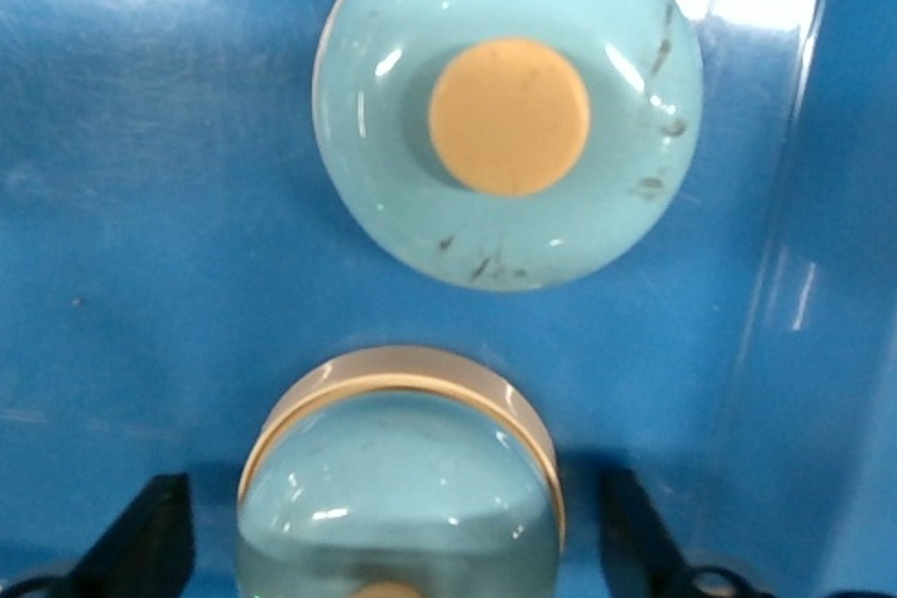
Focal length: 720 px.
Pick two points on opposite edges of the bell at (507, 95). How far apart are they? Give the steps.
Actual size ≈ 5.5 cm
Endpoints: (314, 95), (700, 95)
Apparent size = 700 - 314 = 386 px
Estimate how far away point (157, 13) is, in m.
0.130
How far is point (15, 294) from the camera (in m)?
0.144
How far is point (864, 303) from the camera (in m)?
0.114
